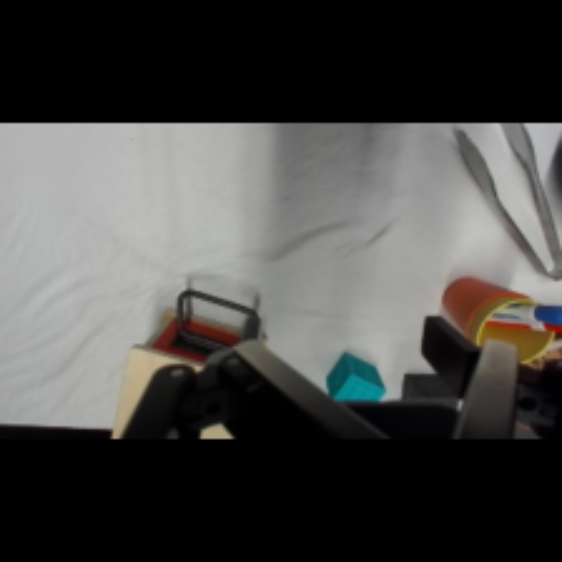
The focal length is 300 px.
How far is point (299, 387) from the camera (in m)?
0.087
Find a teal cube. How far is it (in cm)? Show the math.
Location: (352, 380)
Endpoints: (329, 377), (380, 377)
Size in pixels = 380 - 329 = 51 px
True size ~ 7.0 cm
Distance = focal length * true size / size in pixels = 300 * 7.0 / 51 = 41.2 cm
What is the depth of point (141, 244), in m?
0.400
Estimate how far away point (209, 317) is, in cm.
43.6
